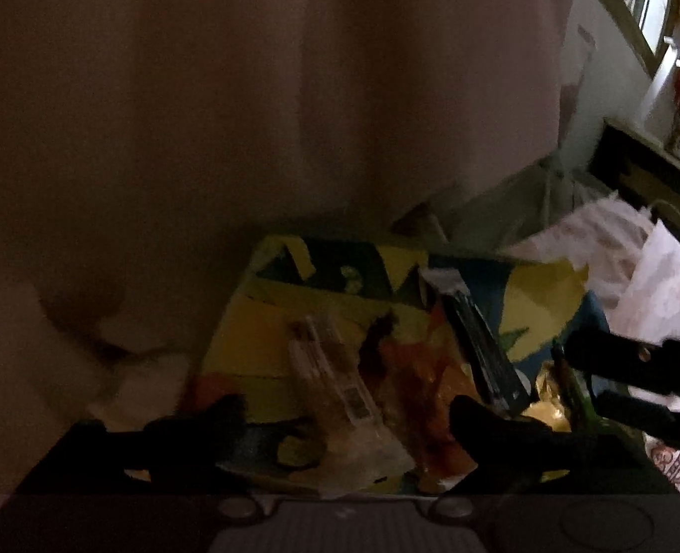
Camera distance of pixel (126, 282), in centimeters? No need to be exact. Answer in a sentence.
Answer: Looking through the camera, pixel (126, 282) is about 30 centimeters away.
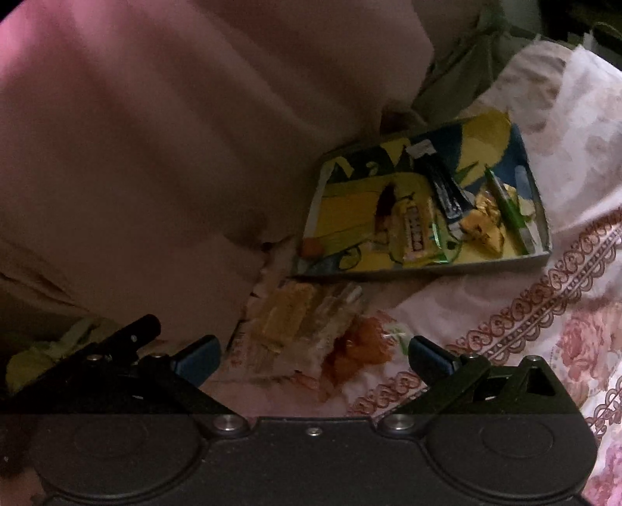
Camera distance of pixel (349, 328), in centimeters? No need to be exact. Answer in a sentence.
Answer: Looking through the camera, pixel (349, 328) is about 35 centimeters away.
